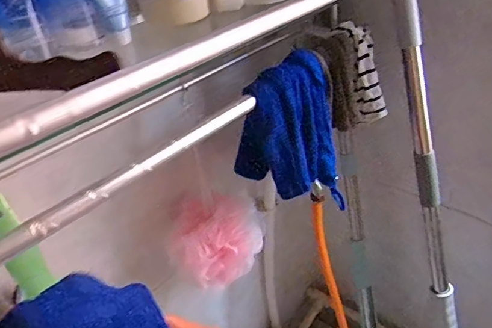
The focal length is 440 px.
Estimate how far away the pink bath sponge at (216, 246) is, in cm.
59.8
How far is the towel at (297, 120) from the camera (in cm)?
54.8
